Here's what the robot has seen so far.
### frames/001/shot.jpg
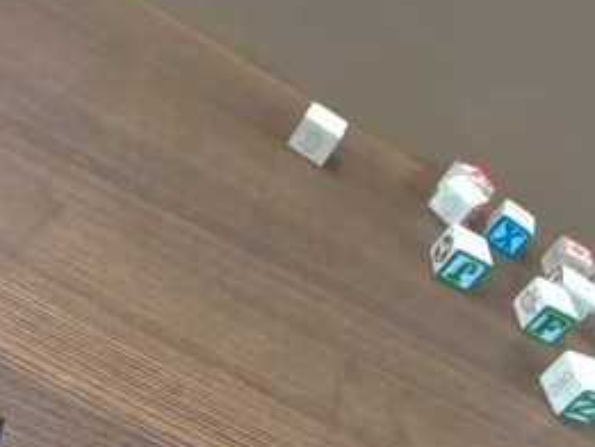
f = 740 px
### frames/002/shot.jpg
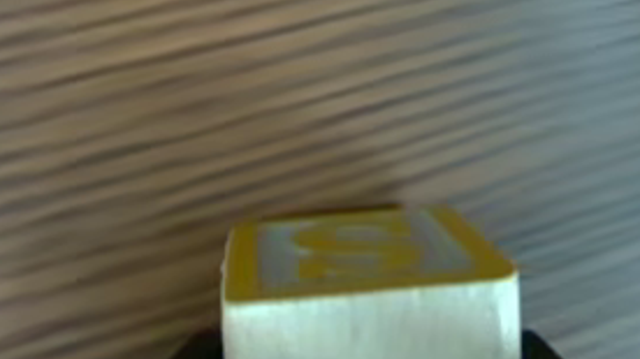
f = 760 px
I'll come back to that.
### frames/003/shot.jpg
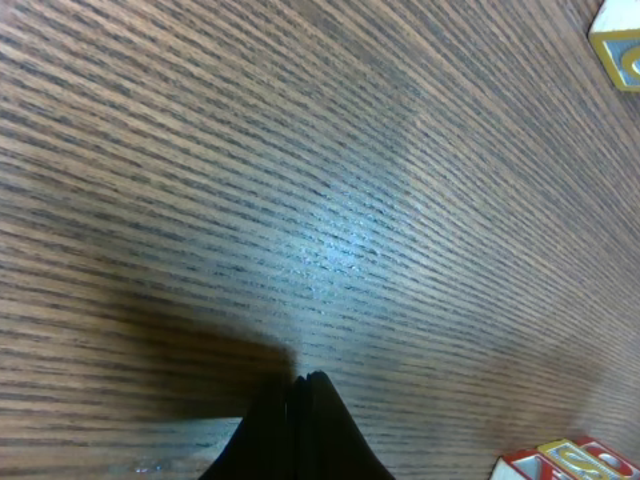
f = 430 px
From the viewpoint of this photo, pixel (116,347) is 2.9 inches away.
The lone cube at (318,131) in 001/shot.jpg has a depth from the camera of 20.9 inches.
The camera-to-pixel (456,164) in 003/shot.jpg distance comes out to 4.2 inches.
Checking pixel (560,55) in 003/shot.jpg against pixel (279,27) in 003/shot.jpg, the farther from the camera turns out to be pixel (560,55) in 003/shot.jpg.
